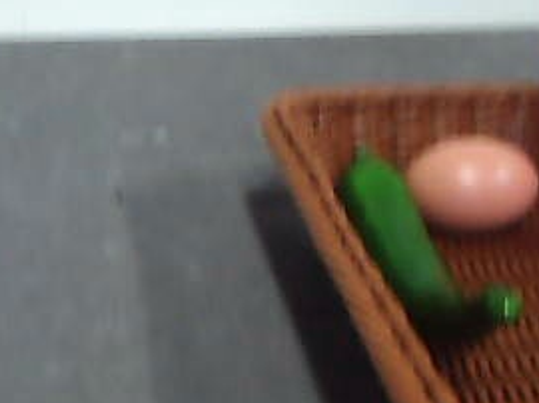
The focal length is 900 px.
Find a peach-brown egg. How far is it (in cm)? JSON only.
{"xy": [472, 182], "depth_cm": 40.1}
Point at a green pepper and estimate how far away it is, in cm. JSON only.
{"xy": [378, 202], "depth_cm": 38.5}
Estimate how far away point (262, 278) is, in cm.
41.8
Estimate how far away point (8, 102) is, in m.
0.607
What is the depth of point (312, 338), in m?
0.378
